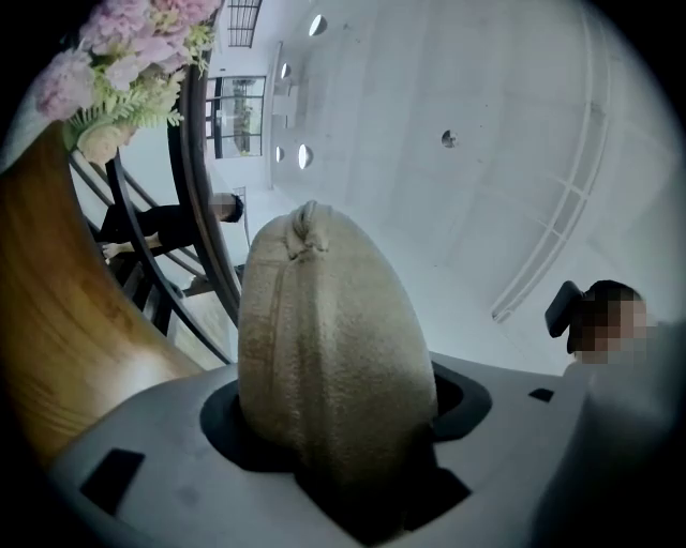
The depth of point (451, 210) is 2.037 m.
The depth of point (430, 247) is 2.500 m.
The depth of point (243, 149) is 4.408 m.
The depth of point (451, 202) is 2.004 m.
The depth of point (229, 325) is 2.822 m.
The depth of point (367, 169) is 3.126 m.
